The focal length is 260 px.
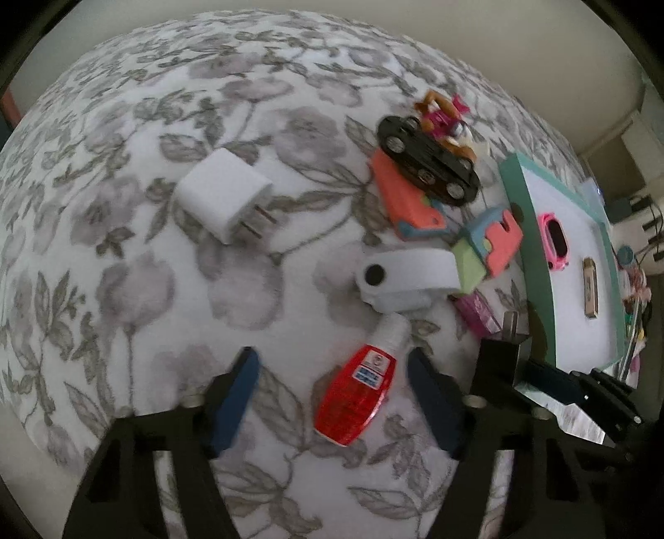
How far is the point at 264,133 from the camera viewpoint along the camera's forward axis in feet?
0.534

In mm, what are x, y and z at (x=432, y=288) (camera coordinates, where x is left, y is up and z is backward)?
(-47, -2, -112)

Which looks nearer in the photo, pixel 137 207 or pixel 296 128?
pixel 137 207

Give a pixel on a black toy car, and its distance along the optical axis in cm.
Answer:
(427, 165), 12.6 cm

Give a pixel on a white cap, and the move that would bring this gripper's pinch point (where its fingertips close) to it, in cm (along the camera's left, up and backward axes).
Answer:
(391, 332), offset (-3.4, 0.9, -0.5)

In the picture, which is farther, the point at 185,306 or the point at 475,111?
the point at 475,111

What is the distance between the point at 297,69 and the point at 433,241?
0.220 meters

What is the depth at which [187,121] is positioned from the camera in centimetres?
15.3

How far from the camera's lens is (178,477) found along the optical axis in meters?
0.041

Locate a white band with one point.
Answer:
(407, 277)

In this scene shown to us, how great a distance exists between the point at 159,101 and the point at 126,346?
0.220 meters

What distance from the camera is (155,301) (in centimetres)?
12.2

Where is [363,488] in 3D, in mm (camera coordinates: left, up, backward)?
(-20, -124, -118)

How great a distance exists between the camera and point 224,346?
125 millimetres

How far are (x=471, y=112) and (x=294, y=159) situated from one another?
0.251 metres

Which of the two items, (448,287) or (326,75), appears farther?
(326,75)

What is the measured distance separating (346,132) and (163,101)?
18.0 centimetres

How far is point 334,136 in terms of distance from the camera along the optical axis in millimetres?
174

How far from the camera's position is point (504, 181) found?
0.201 metres

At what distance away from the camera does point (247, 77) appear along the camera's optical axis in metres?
0.177

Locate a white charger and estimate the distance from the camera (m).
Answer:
(221,194), 0.119 m
